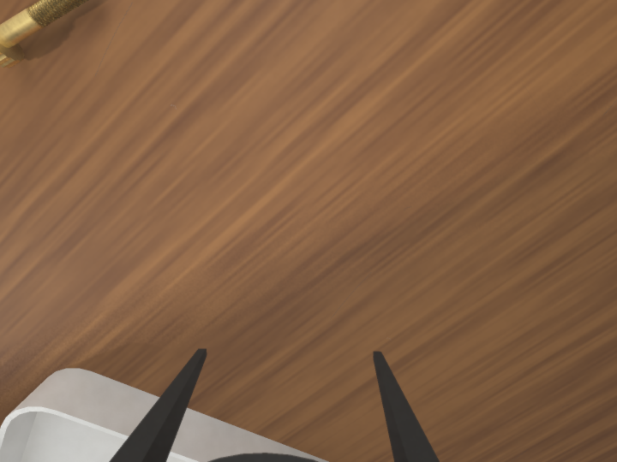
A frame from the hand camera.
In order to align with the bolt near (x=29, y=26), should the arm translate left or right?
left
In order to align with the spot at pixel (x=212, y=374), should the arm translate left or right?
left
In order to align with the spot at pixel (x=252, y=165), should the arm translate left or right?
left
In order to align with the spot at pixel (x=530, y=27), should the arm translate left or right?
right
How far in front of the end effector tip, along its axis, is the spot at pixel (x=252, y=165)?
around 45 mm
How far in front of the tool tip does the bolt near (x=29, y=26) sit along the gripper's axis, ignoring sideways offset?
around 33 mm
